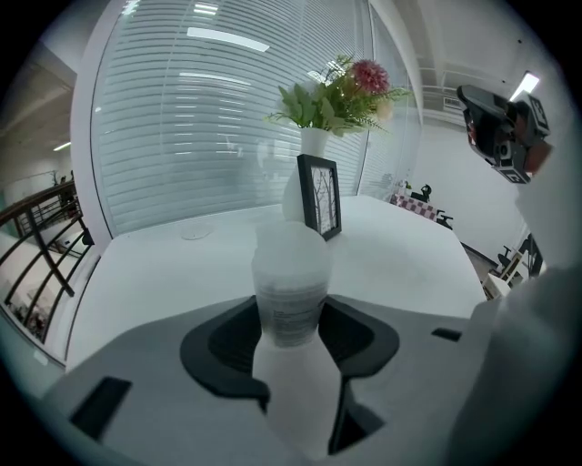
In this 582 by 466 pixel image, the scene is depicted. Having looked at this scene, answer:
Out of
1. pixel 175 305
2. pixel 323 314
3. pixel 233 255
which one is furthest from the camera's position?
pixel 233 255

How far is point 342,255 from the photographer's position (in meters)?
0.236

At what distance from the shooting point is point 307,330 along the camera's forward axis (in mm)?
78

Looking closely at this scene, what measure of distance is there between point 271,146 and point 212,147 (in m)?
0.172

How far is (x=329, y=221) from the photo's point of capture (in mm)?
276

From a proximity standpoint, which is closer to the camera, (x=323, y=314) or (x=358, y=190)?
(x=323, y=314)

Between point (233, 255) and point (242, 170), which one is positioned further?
point (242, 170)

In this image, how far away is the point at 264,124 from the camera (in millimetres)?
332

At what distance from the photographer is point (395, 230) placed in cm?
37.2

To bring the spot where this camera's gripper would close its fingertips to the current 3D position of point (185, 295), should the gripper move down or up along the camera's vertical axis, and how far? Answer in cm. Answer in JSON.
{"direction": "down", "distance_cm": 2.1}

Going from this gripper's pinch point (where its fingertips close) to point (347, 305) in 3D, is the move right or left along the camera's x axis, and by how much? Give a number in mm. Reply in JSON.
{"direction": "right", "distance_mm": 26}

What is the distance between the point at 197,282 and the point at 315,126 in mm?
322

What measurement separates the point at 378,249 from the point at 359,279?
122mm

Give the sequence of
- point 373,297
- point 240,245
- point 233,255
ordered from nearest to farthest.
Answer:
point 373,297 < point 233,255 < point 240,245

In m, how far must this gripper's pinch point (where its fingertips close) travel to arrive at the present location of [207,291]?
0.109

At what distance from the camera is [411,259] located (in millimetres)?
236

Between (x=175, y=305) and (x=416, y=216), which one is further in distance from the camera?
(x=416, y=216)

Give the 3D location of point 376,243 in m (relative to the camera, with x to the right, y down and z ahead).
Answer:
(0.203, 0.028, 0.288)

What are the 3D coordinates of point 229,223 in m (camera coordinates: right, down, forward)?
(-0.137, -0.018, 0.302)

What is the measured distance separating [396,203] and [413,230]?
1641 mm

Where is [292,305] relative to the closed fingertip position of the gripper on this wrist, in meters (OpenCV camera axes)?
(-0.006, -0.015, -0.043)

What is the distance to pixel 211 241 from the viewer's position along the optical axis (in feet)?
0.754

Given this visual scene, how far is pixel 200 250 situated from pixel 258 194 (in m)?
0.263

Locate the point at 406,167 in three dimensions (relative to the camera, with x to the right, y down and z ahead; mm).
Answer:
(1890, -1038, 1696)

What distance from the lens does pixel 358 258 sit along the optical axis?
0.232 m

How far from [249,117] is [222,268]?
0.377m

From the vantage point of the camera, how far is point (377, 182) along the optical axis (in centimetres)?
102.2
